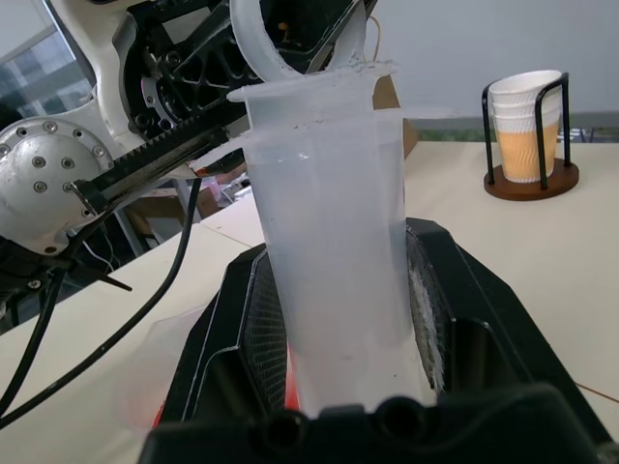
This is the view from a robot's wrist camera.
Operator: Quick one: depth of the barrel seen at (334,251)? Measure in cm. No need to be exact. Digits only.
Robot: 8
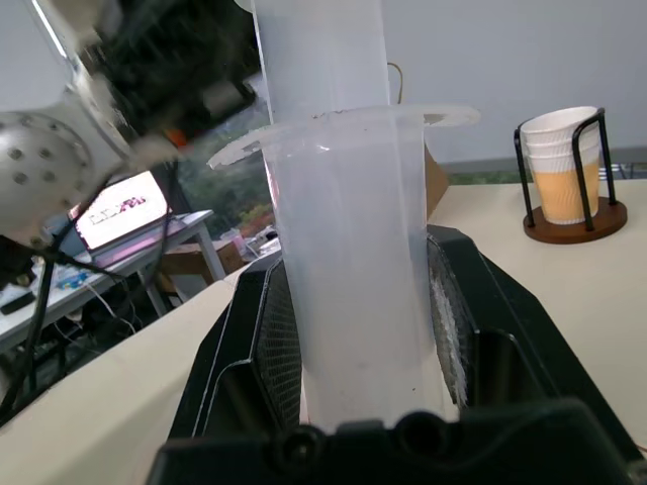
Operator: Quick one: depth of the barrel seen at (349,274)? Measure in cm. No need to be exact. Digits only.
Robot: 8
